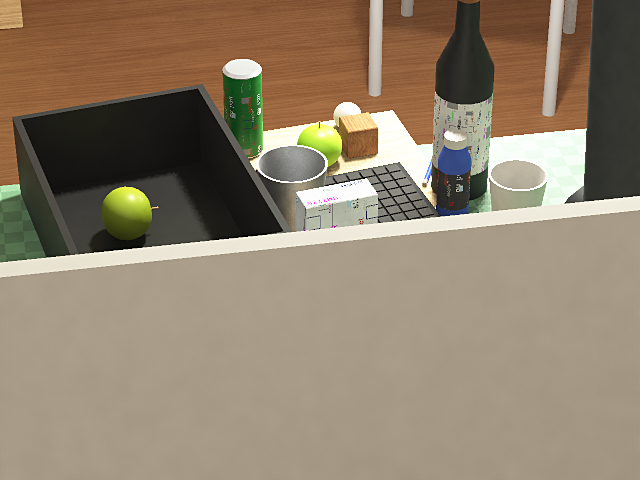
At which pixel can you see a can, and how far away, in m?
(244, 104), 2.478 m

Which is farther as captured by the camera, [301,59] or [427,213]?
[301,59]

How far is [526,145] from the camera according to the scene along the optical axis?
8.411ft

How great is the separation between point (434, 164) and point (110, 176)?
0.440m

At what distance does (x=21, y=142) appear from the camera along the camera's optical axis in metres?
2.354

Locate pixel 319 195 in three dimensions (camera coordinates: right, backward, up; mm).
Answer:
(-1, -2123, 52)

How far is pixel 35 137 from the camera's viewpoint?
7.908 feet

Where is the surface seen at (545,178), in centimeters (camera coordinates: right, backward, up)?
(28.7, -232.5, 7.8)

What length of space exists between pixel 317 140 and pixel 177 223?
23.0 centimetres

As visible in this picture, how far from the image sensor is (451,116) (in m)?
2.375

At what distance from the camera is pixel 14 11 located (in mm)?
4198

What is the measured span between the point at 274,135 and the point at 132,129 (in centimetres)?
22.9

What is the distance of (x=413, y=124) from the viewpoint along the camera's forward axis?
3.873 metres

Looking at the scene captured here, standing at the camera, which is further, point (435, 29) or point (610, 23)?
point (435, 29)

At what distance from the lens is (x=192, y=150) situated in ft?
8.220

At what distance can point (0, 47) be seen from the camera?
4.152 metres

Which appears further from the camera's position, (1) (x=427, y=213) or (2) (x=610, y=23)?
(1) (x=427, y=213)

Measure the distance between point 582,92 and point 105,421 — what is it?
2.629m
